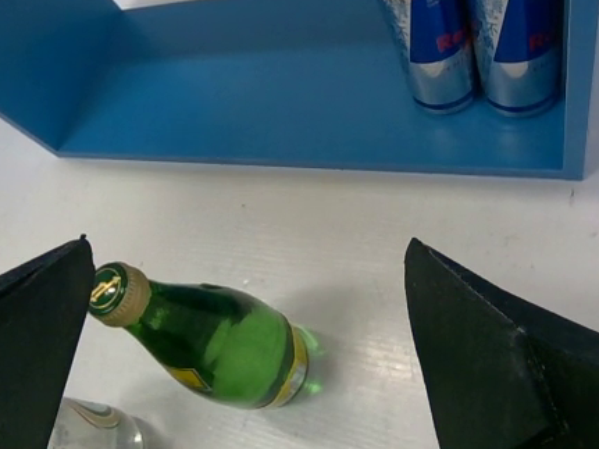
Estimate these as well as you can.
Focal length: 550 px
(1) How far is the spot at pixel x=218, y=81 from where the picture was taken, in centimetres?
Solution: 52.6
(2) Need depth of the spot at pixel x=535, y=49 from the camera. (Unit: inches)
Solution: 12.7
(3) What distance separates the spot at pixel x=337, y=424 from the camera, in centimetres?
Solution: 36.7
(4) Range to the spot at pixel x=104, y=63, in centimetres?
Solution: 61.0
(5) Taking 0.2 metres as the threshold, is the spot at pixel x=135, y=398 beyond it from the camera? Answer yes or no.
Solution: Yes
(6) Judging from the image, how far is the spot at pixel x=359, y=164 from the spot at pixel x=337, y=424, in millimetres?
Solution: 189
